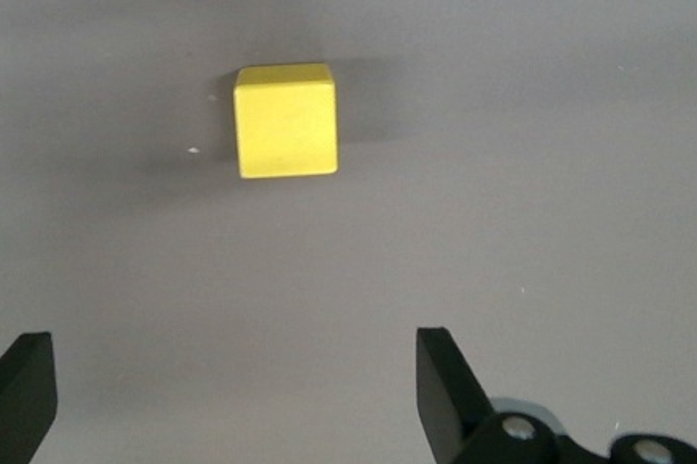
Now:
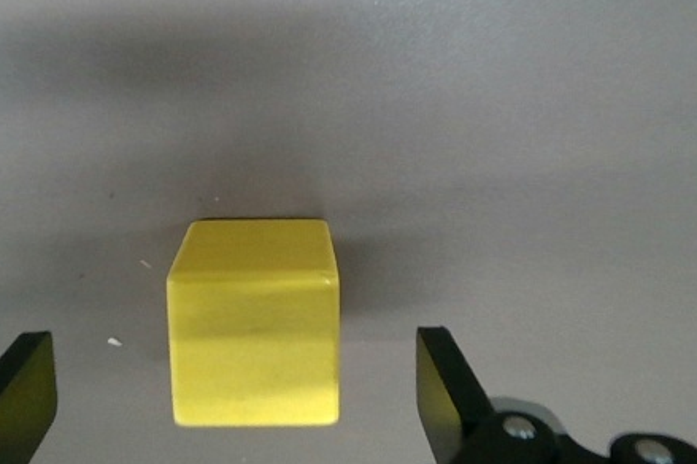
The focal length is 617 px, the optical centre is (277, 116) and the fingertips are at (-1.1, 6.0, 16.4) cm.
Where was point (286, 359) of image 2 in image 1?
[305, 133]
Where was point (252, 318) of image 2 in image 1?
[284, 109]
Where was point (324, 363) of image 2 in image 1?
[329, 134]
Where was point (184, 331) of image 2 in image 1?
[245, 118]
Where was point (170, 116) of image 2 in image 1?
[224, 2]
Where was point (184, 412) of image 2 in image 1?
[247, 169]
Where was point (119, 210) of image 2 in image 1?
[194, 65]
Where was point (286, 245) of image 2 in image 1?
[302, 73]
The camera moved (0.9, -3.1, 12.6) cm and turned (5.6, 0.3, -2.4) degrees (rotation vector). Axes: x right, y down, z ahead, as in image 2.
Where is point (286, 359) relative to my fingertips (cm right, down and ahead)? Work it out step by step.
Match in image 1: (305, 133)
Lens distortion: small
Corrected for the turn = (305, 133) rotated by (-5.6, -0.3, 2.4) degrees = (300, 195)
Disparity in y = 195 − 359 = -164 px
Pixels from centre = 195 − 116 = 79 px
Depth = (focal length × move down − pixels from centre × move ahead) ÷ disparity = (617 × (-3.1) − 79 × 12.6) ÷ (-164) = (-1912.7 − 995.4) ÷ (-164) = -2908.1 ÷ (-164) = 17.7 cm
Right of the camera = (x − centre x) × depth ÷ focal length = (286 − 277) × 17.7 ÷ 617 = 0.3 cm
Down from the camera = (y − centre y) × depth ÷ focal length = (359 − 116) × 17.7 ÷ 617 = 7.0 cm
Offset = (right, down, depth) − fingertips = (0.3, 7.0, 17.7) − (-1.1, 6.0, 16.4) = (1.4, 1.0, 1.3) cm
If I closed now, would that point be between the fingertips? maybe
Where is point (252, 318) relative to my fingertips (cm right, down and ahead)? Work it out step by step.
Match in image 1: (284, 109)
Lens distortion: small
Corrected for the turn = (284, 109) rotated by (-5.6, -0.3, 2.4) degrees = (280, 170)
Disparity in y = 170 − 318 = -148 px
Pixels from centre = 170 − 116 = 54 px
Depth = (focal length × move down − pixels from centre × move ahead) ÷ disparity = (617 × (-3.1) − 54 × 12.6) ÷ (-148) = (-1912.7 − 680.4) ÷ (-148) = -2593.1 ÷ (-148) = 17.5 cm
Right of the camera = (x − centre x) × depth ÷ focal length = (252 − 277) × 17.5 ÷ 617 = -0.7 cm
Down from the camera = (y − centre y) × depth ÷ focal length = (318 − 116) × 17.5 ÷ 617 = 5.7 cm
Offset = (right, down, depth) − fingertips = (-0.7, 5.7, 17.5) − (-1.1, 6.0, 16.4) = (0.4, -0.3, 1.1) cm
If I closed now, would that point be between the fingertips? maybe
